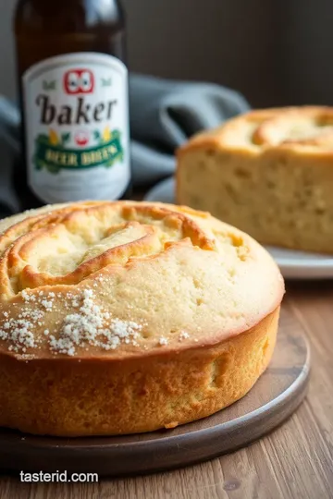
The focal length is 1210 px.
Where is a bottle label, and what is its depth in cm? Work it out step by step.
Pixel: (77, 128)
Edge pixels: (77, 53), (79, 199)
Apparent size = √((79 − 77)² + (199 − 53)²) = 146 px
Actual size ≈ 8.1 cm
Depth = focal length × actual size ÷ apparent size = 1210 × 8.1 ÷ 146 = 67.1 cm
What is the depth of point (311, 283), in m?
0.643
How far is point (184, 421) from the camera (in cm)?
50.0
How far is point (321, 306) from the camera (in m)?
0.617
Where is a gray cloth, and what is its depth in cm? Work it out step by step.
Pixel: (173, 119)
Edge pixels: (132, 150), (219, 86)
Apparent size = √((219 − 132)² + (150 − 86)²) = 108 px
Actual size ≈ 7.1 cm
Depth = focal length × actual size ÷ apparent size = 1210 × 7.1 ÷ 108 = 79.5 cm
